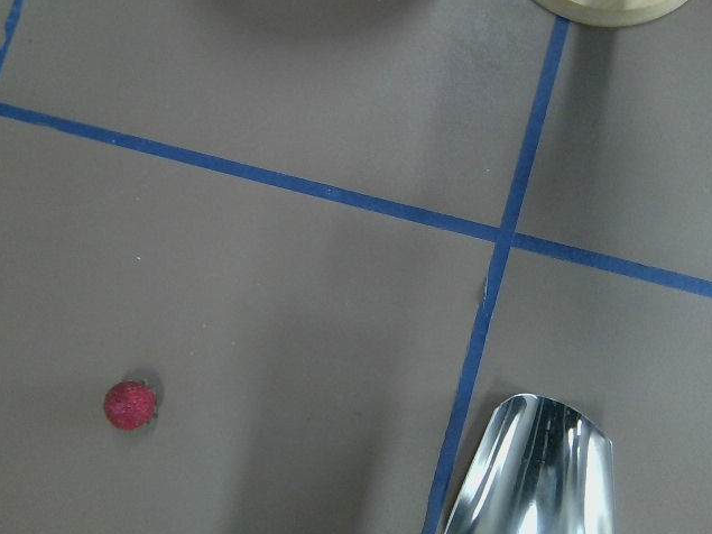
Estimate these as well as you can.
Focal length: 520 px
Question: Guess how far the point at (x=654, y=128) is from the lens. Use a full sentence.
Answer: The point at (x=654, y=128) appears at a camera distance of 34.4 cm.

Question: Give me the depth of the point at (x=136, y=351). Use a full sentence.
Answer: The point at (x=136, y=351) appears at a camera distance of 36.2 cm.

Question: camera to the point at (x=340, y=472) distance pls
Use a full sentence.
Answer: Along the camera's viewing axis, the point at (x=340, y=472) is 34.1 cm out.

